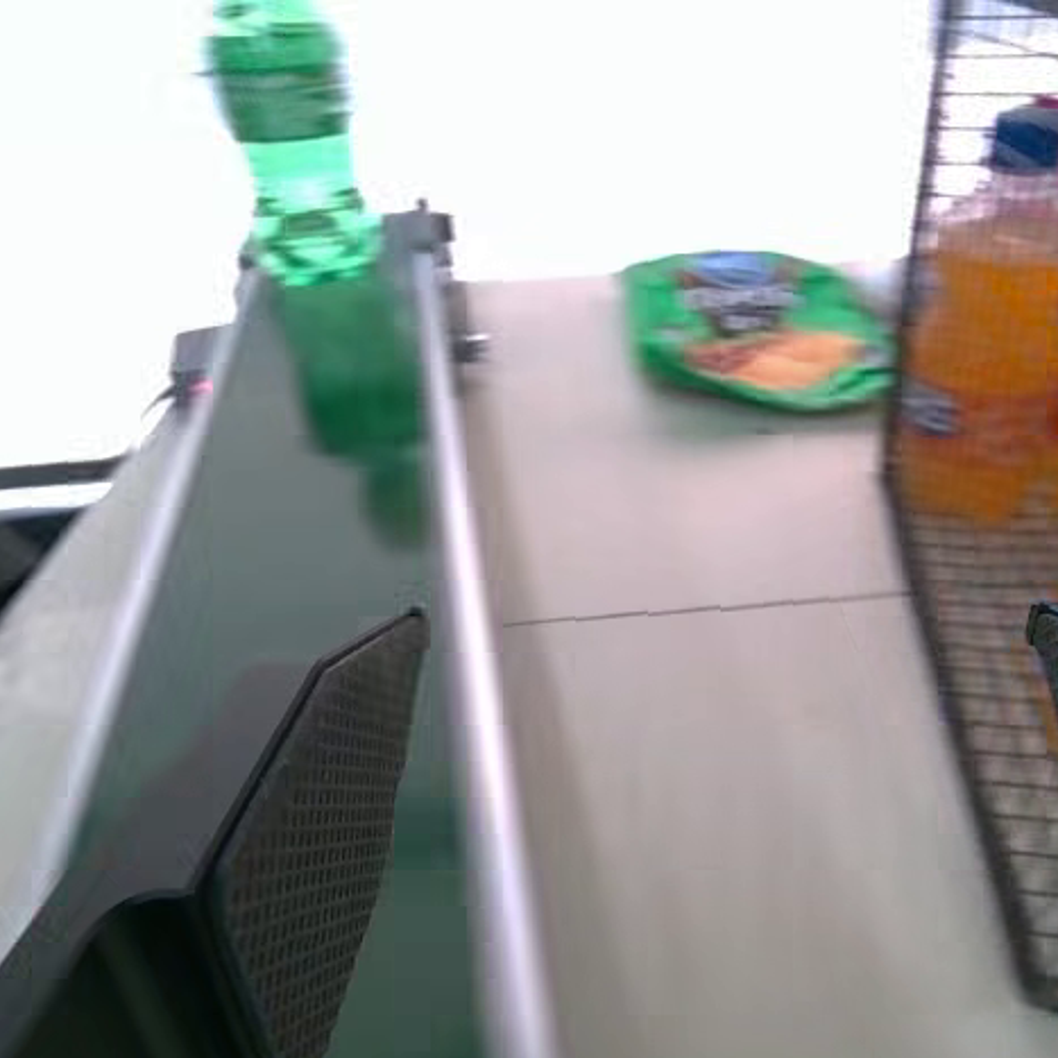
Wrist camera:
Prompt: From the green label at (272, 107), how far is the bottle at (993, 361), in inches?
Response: Around 14.2 inches

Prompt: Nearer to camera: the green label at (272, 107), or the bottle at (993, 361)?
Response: The bottle

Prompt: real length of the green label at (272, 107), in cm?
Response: Around 5.8 centimeters

